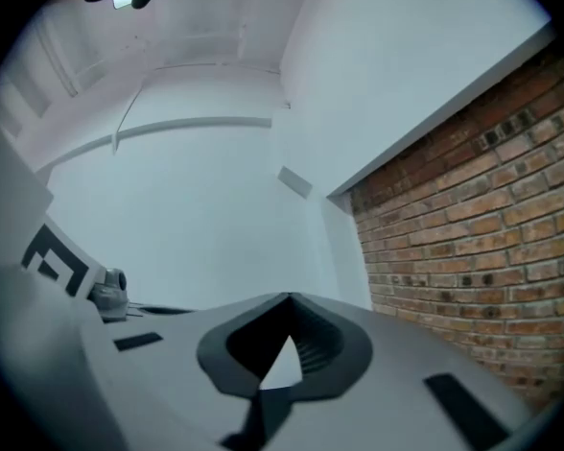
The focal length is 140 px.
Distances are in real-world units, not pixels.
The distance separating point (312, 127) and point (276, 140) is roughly nine inches.
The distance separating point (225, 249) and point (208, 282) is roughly seven inches.
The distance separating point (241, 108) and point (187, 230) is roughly thirty-six inches.
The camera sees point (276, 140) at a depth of thirty-two inches.
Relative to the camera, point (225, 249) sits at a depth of twenty-eight inches.
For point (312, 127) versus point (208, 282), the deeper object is point (312, 127).
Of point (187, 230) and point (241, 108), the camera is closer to point (187, 230).
